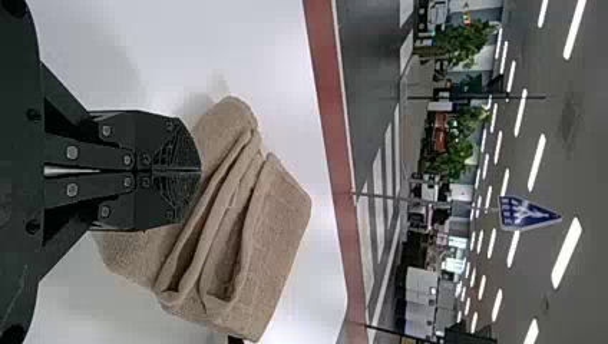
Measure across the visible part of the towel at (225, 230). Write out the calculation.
Real size ≈ 17.9 cm
Endpoints: (160, 304), (284, 166)
Size in the image = √((284 − 160)² + (304 − 166)²) = 186 px
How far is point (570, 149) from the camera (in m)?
4.49
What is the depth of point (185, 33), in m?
0.28
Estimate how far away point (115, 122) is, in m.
0.16
